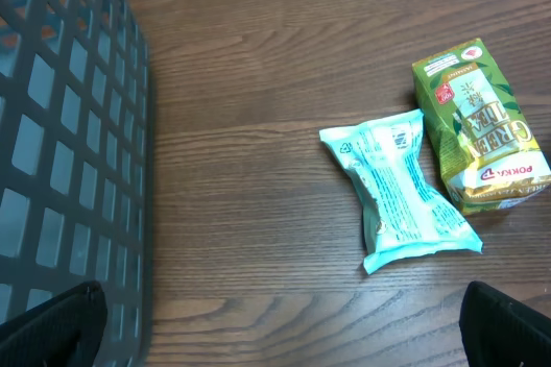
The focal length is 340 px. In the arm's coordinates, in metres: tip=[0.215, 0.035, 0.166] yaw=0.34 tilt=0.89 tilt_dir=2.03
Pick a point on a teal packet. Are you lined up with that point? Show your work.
Teal packet: pixel (415, 226)
Going straight down, the gripper lands at: (308, 321)
Gap right in the picture ≈ 0.079 m
Gap up in the picture ≈ 0.061 m
Picture right, in the arm's axes = (cos(yaw), sin(yaw)) = (cos(0.34), sin(0.34)) = (0.943, 0.333)
Picture up, in the arm's axes = (-sin(yaw), cos(yaw)) = (-0.333, 0.943)
Move = gap right × picture right + gap up × picture up = 0.079 × (0.943, 0.333) + 0.061 × (-0.333, 0.943) = (0.054, 0.084) m
Target = tip + move = (0.215, 0.035) + (0.054, 0.084) = (0.269, 0.119) m
Distance to move = √(0.054² + 0.084²) = 0.100 m
Lined up (within 0.02 m)? 0.100 ≥ 0.02, so no
